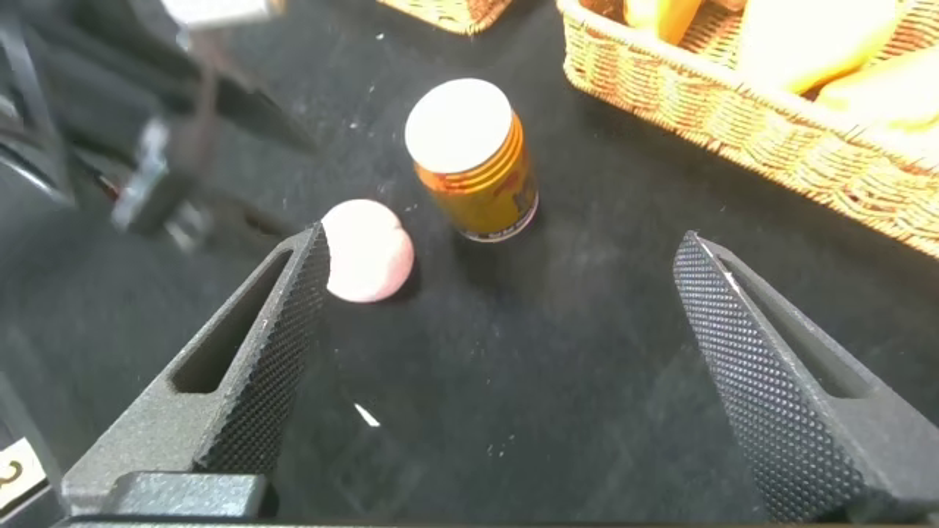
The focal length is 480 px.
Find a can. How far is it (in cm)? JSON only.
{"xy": [464, 134], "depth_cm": 25.5}
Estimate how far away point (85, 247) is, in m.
0.440
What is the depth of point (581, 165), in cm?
32.9
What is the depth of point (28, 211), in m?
0.481
